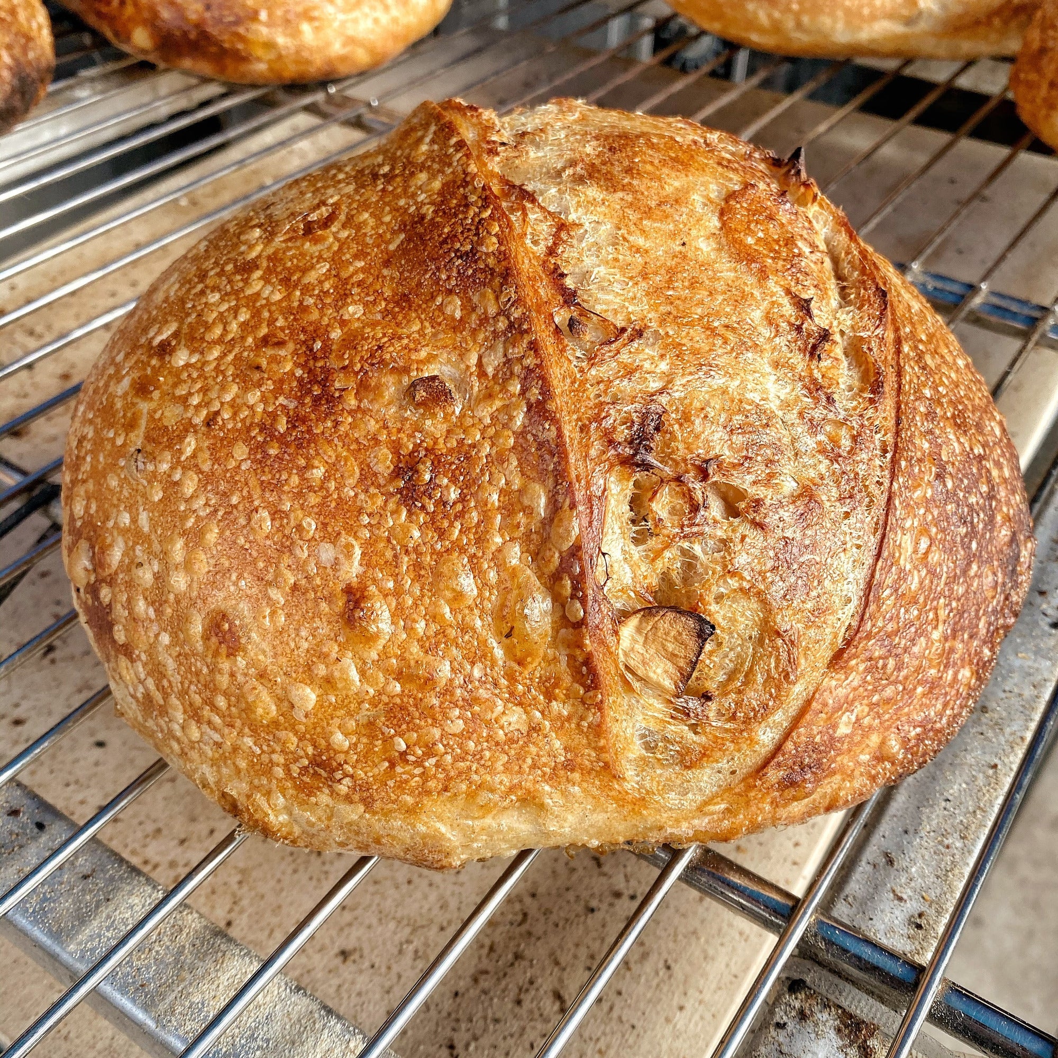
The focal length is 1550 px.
In reality, the round sourdough loaf seen at (544, 500) is 0.217 metres wide.
The roasted garlic clove seen at (663, 645) is approximately 0.019 metres in width.
The z-distance from the camera to the round sourdough loaf seen at (544, 500) is 0.334 metres.
